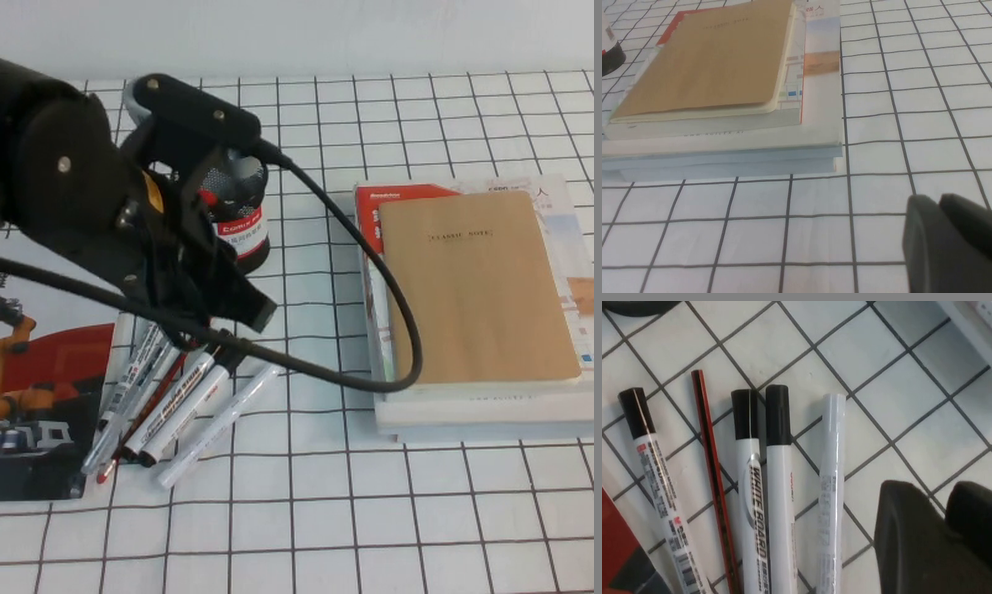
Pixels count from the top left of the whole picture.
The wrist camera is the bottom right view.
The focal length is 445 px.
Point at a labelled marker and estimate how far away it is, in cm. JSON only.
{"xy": [653, 460], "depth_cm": 27.1}
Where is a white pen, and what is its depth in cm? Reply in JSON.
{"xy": [830, 483], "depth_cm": 26.7}
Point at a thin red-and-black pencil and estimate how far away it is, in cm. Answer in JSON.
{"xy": [712, 483], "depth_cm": 27.8}
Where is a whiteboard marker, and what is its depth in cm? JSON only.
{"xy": [753, 490], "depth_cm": 26.8}
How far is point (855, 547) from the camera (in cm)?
27.3
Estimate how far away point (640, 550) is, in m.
0.275
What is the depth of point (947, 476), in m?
0.276
